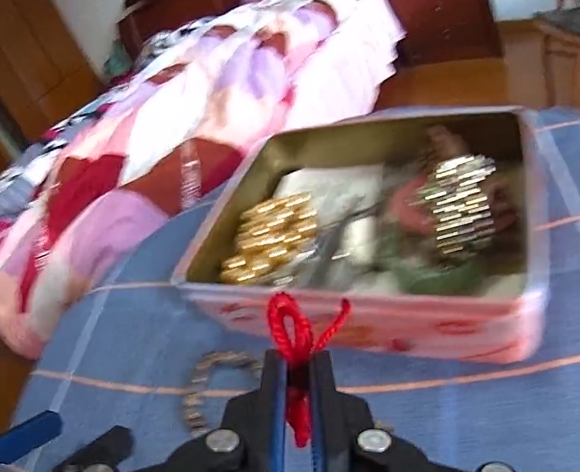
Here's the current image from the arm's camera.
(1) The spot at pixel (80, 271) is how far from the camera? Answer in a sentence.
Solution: It's roughly 59.5 cm from the lens.
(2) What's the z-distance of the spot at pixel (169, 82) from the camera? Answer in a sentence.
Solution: The depth is 91.5 cm.
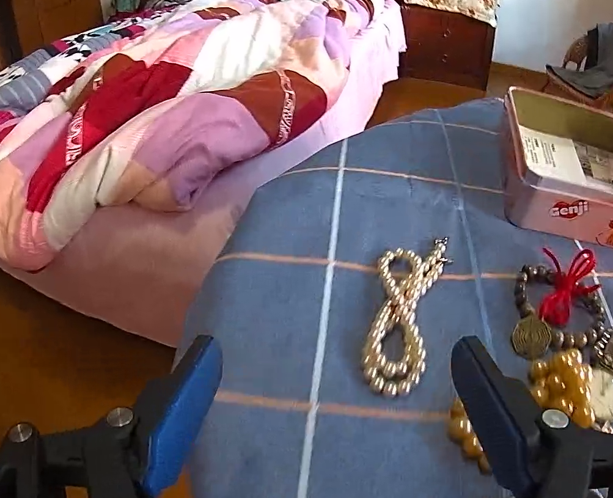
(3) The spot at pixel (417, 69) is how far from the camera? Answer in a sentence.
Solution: It's roughly 193.6 cm from the lens.
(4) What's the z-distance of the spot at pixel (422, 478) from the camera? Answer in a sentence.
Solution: The depth is 13.4 cm.
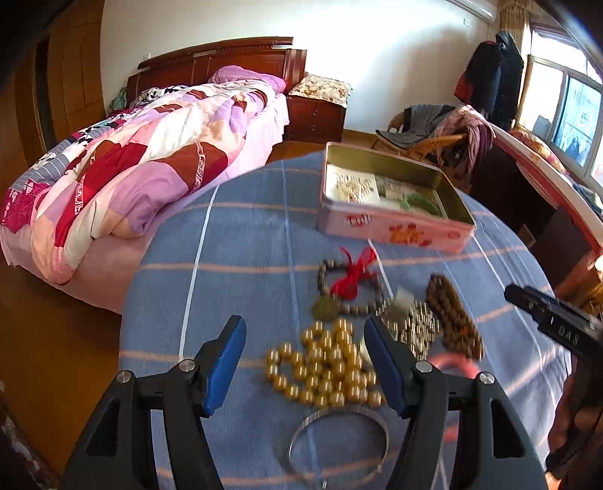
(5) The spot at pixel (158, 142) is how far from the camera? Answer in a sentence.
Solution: It's roughly 57.1 cm from the lens.
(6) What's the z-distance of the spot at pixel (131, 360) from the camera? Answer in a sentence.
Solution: The depth is 13.1 cm.
